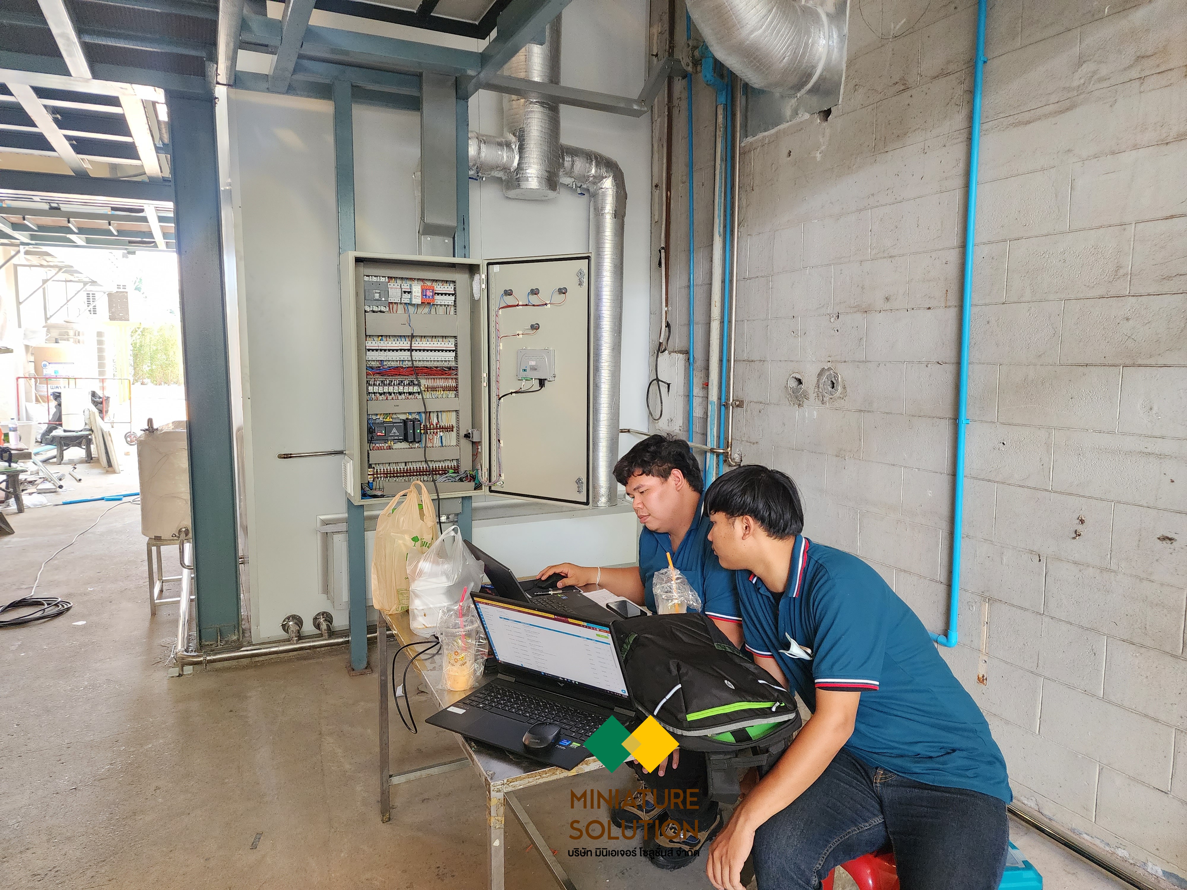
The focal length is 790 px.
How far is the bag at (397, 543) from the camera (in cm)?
245.9
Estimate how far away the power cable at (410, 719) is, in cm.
207.0
